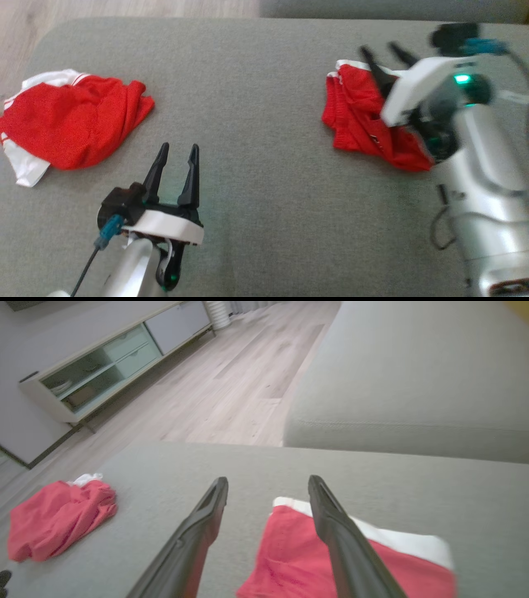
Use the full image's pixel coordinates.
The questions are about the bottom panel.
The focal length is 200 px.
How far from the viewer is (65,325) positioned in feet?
5.274

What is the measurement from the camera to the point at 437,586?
0.520 feet

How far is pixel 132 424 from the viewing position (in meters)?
1.536

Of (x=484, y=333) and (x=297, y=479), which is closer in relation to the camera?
(x=297, y=479)

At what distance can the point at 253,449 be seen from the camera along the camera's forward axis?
36.6 cm

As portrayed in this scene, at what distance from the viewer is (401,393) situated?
1.262 ft

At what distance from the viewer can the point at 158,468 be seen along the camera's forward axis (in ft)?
1.321

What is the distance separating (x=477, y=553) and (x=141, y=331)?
8.141 ft

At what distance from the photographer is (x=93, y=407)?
1.589 meters

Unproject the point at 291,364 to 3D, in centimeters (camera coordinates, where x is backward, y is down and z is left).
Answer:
(-144.3, -72.8, -18.8)

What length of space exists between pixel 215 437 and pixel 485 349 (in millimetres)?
1015

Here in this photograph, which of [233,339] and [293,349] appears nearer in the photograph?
[293,349]

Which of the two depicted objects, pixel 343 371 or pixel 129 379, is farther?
pixel 129 379

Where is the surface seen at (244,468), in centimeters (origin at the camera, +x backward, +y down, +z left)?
(-33.6, 0.4, 3.4)

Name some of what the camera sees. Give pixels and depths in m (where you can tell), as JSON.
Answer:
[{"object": "low cabinet", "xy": [104, 362], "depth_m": 1.674}, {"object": "garment", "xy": [298, 557]}]

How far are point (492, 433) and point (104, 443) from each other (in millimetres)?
1916

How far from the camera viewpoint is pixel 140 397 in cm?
188.1

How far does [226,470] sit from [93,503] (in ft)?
0.742
